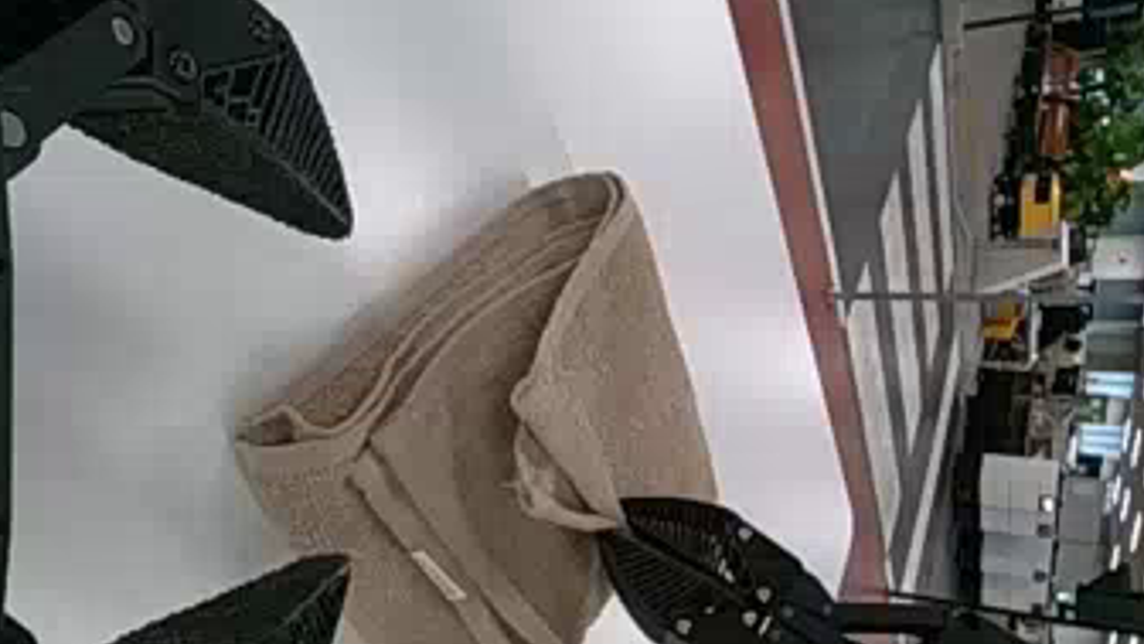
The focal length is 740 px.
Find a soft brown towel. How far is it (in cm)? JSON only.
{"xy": [447, 458], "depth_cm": 28.8}
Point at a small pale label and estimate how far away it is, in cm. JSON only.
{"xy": [430, 567], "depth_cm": 28.7}
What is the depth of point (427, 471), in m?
0.280
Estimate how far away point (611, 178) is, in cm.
34.0
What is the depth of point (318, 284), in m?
0.267
